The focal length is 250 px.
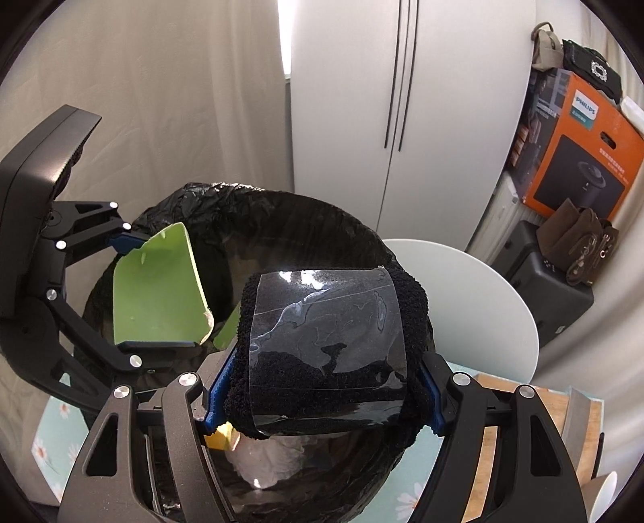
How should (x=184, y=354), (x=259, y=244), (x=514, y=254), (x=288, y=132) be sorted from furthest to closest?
(x=288, y=132) > (x=514, y=254) > (x=259, y=244) > (x=184, y=354)

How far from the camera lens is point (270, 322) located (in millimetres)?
84

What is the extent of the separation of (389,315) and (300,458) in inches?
5.79

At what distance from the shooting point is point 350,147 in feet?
3.448

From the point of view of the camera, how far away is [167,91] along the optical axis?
1.455ft

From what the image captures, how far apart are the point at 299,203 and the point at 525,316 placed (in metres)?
0.350

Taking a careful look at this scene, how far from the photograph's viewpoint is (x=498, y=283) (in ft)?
0.964

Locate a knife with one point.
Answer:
(576, 419)

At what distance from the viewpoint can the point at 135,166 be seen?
1.545ft

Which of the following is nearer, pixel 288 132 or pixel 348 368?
pixel 348 368

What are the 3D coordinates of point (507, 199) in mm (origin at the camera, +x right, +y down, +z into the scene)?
(748, -271, 759)

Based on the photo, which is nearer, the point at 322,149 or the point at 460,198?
the point at 460,198

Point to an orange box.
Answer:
[580, 161]

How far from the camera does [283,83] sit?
0.879 meters

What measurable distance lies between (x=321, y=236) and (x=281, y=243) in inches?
1.78

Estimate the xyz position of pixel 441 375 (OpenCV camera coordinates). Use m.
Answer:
(0.046, 0.041, 0.080)

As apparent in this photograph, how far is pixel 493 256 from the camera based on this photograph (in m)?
0.883

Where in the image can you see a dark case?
(551, 288)

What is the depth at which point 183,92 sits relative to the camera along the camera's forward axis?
19.39 inches

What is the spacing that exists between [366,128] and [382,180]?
26.7 cm

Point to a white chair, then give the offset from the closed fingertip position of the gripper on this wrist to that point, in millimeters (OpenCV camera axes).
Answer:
(475,306), offset (227, 21, 183)
